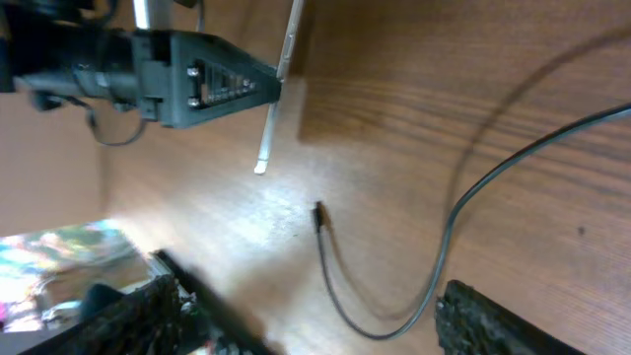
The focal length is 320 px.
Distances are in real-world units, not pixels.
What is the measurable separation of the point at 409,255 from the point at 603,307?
122mm

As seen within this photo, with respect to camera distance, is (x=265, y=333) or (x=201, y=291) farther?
(x=201, y=291)

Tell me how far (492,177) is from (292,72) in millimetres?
213

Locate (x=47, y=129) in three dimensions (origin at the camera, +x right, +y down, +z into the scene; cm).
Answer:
(-60.1, -10.7, 71.8)

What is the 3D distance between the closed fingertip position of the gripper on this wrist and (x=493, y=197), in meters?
0.179

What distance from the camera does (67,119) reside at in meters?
0.739

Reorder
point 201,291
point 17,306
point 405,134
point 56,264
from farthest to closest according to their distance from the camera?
1. point 56,264
2. point 17,306
3. point 201,291
4. point 405,134

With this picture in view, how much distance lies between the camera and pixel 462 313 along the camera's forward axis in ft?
0.262

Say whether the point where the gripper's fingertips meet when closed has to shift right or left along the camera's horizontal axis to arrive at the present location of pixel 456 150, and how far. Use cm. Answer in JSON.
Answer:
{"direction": "right", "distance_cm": 10.6}

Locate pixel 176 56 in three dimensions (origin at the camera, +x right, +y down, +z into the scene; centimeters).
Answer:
(-9.1, -8.1, 21.4)

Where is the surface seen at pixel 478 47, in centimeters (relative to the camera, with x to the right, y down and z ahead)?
(11.2, -8.7, 21.5)

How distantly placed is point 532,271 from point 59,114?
35.95 inches

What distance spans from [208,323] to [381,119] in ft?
1.288

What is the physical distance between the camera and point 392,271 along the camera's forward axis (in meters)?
0.281

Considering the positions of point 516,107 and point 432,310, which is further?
point 432,310

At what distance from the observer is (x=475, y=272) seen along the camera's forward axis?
23.4 cm

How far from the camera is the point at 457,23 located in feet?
0.728

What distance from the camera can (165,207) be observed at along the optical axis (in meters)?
0.587

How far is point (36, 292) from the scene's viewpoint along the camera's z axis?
1900 mm

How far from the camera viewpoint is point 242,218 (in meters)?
0.425

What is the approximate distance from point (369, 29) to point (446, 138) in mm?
113

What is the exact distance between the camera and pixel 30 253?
2005 millimetres

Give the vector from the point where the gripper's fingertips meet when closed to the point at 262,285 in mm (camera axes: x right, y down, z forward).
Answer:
(-64, 106, 318)

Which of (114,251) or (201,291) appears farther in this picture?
(114,251)

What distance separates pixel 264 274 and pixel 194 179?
195mm

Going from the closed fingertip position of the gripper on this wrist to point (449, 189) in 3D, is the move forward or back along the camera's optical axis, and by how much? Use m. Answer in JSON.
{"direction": "forward", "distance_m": 0.145}

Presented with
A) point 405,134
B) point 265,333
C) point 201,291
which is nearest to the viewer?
point 405,134
